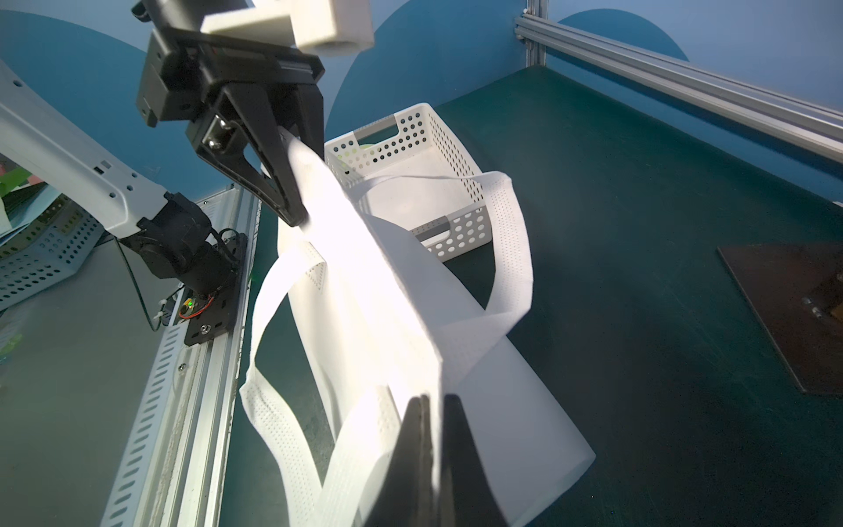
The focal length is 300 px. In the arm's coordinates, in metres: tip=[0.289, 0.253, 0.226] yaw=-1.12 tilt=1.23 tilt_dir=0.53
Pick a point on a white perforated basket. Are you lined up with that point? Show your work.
White perforated basket: pixel (455, 229)
Spot straight below the gripper: (481, 501)
Offset right in the image ≈ 0.004 m
Offset up in the image ≈ 0.238 m
Image right, in the arm's axes = (cos(yaw), sin(yaw)) = (cos(-1.12), sin(-1.12)) = (0.436, -0.900)
Image up, in the arm's axes = (-sin(yaw), cos(yaw)) = (0.900, 0.436)
Move = offset right × image right + offset up × image up = 0.004 × (0.436, -0.900) + 0.238 × (0.900, 0.436) = (0.216, 0.100) m
New position = tip + move = (0.289, 0.253) + (0.216, 0.100) = (0.505, 0.353) m
Length of the move = √(0.216² + 0.100²) = 0.238 m
Lined up (within 0.02 m)? 0.238 ≥ 0.02, so no
